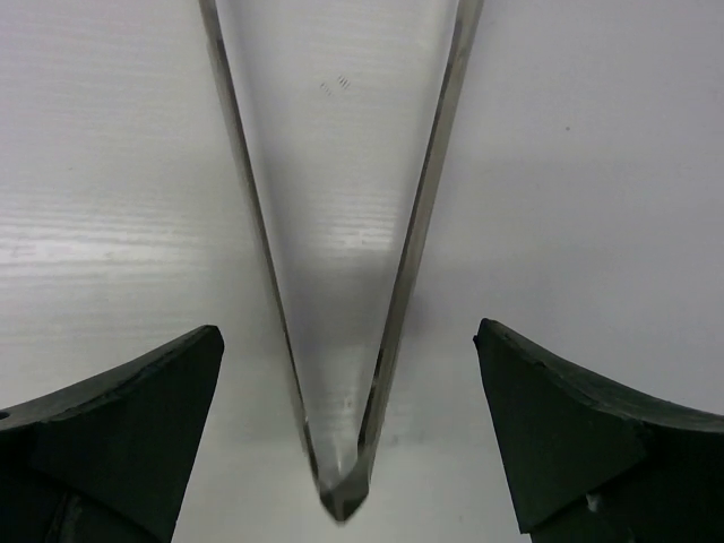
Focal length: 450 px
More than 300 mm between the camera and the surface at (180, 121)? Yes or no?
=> no
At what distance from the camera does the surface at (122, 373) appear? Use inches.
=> 4 in
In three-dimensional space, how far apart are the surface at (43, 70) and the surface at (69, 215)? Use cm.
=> 5 cm
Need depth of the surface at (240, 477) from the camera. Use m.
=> 0.19 m
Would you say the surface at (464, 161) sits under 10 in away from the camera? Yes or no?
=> yes
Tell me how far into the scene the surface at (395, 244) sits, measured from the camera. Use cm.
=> 19 cm
